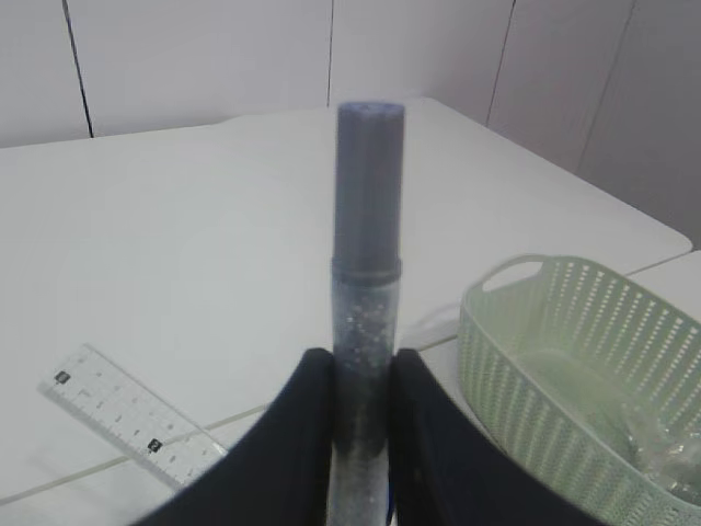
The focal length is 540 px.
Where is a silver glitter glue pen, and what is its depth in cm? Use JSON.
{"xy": [369, 219], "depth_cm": 9.7}
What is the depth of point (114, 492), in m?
0.355
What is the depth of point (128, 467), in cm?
37.1
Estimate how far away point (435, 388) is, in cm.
9.8
